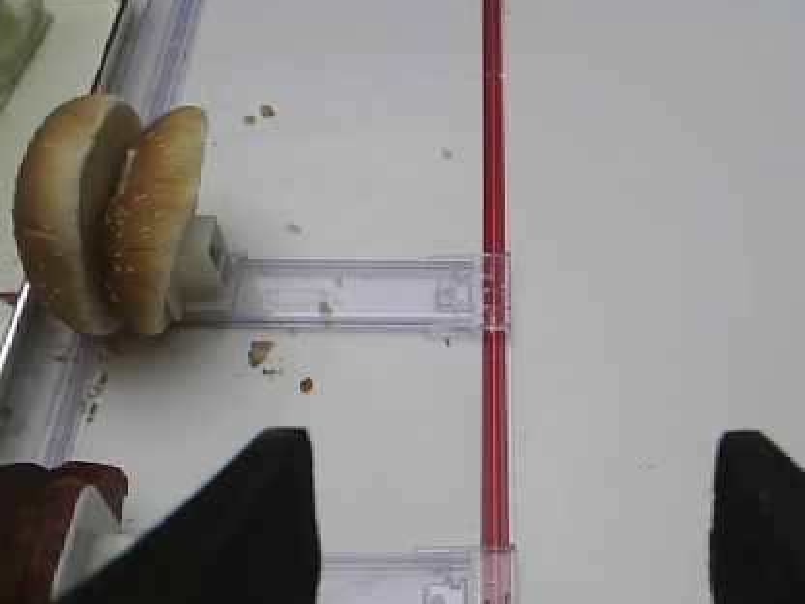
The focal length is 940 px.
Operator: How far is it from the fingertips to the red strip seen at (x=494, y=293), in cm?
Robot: Approximately 28.9 cm.
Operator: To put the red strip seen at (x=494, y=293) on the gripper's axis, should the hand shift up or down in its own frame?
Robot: Down.
